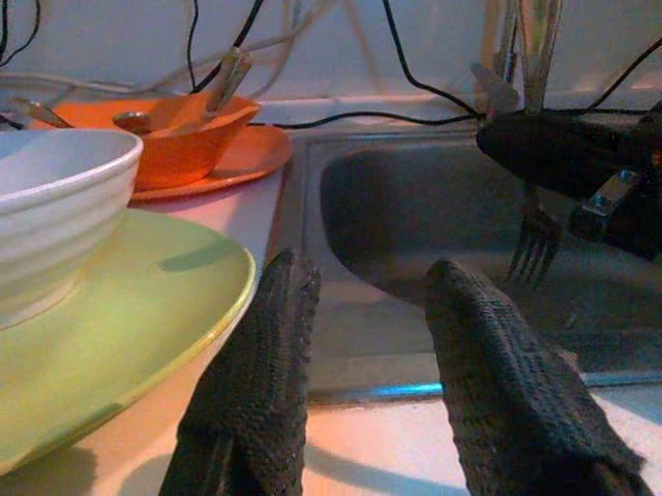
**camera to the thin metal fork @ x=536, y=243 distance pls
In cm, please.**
21.6 cm

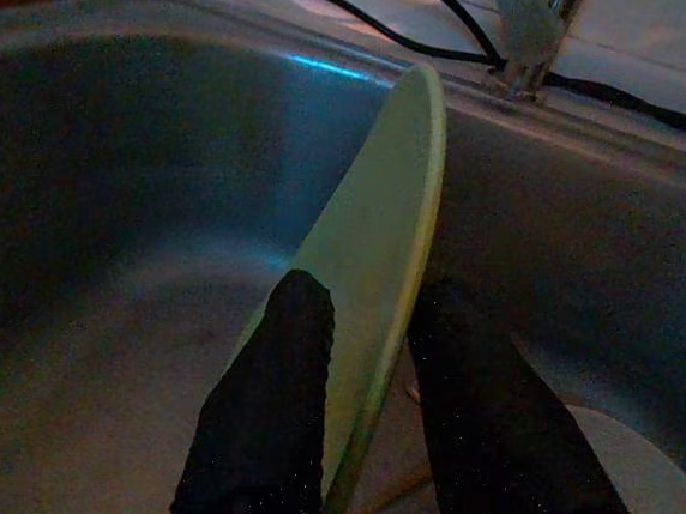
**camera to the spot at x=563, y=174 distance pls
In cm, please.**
29.5 cm

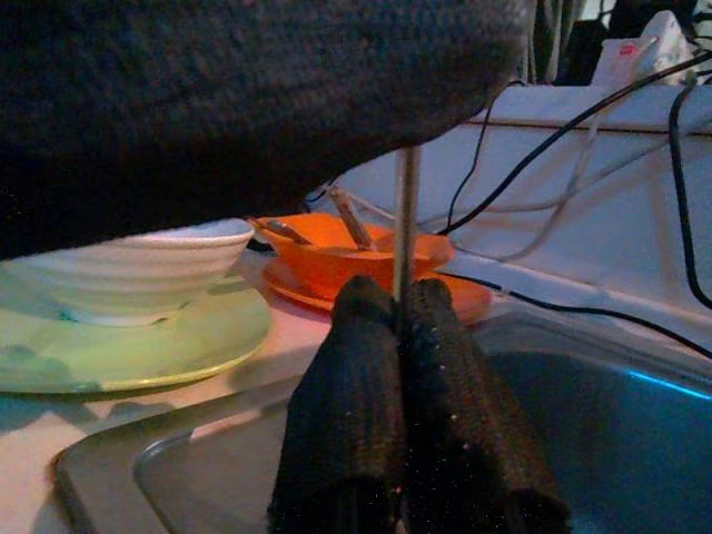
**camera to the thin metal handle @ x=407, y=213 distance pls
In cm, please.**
7.2 cm

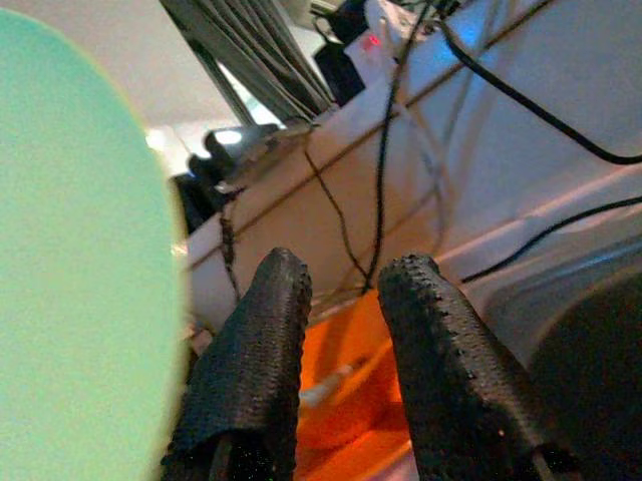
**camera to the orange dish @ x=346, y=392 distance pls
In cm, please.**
24.8 cm

